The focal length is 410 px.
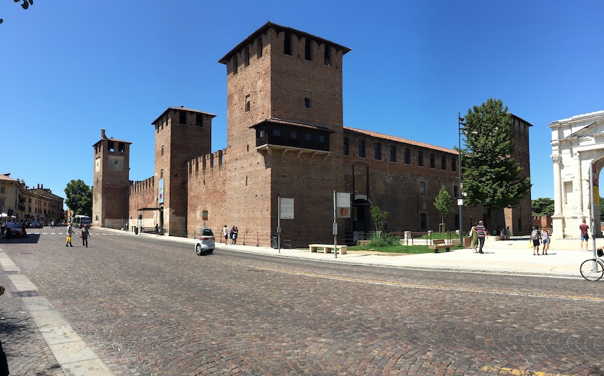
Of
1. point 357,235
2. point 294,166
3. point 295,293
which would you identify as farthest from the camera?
point 357,235

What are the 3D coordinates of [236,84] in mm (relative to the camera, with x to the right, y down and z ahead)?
(-6071, -9687, 38719)

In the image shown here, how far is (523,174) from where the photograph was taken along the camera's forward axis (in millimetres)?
60531

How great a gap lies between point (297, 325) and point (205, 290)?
4406mm

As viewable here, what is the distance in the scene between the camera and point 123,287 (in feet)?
36.3

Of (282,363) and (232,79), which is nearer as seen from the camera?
(282,363)

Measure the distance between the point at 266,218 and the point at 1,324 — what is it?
85.7 feet

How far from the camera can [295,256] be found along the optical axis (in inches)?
962

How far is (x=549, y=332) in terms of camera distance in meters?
6.59

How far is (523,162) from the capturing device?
195 feet

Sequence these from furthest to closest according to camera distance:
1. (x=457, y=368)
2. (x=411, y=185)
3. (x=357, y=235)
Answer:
(x=411, y=185), (x=357, y=235), (x=457, y=368)

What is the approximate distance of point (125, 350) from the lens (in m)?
5.84

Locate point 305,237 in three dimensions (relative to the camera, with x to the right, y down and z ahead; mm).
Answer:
(265, 4057, 34312)

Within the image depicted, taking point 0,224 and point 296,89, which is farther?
point 0,224

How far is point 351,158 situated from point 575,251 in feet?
72.3

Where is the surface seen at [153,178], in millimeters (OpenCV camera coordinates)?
(-21608, -1341, 60188)

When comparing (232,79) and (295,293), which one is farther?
(232,79)

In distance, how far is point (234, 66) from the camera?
1558 inches

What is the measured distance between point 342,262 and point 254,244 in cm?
1506

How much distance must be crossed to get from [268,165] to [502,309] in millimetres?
25909

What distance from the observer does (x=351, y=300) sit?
9383mm

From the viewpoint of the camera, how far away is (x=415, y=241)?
3709 centimetres

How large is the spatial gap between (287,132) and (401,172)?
760 inches
